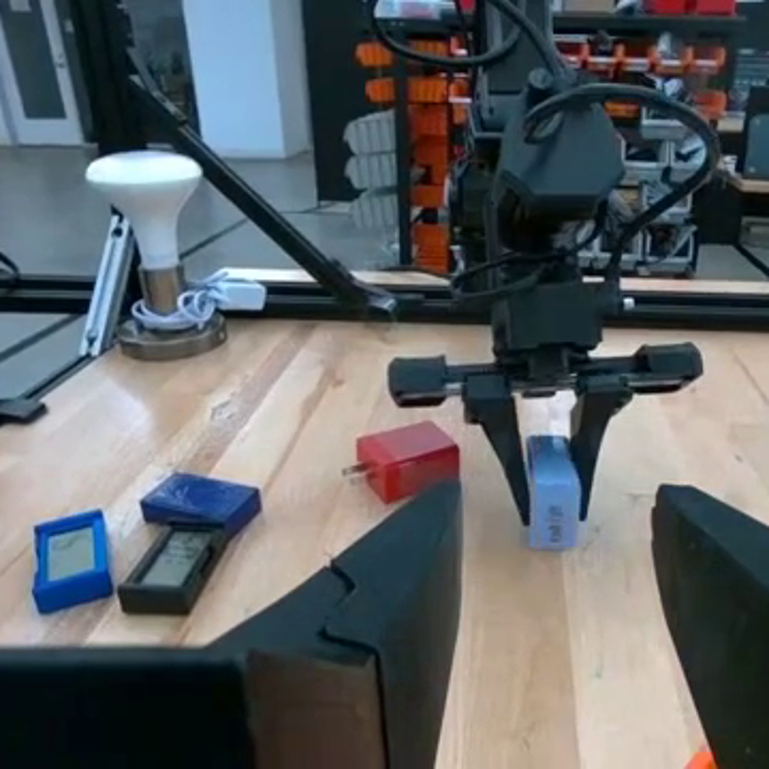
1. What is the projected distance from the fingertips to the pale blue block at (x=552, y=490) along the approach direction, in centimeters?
24.7 cm
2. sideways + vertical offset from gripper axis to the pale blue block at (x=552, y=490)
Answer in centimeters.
right by 2.4 cm, then down by 13.3 cm
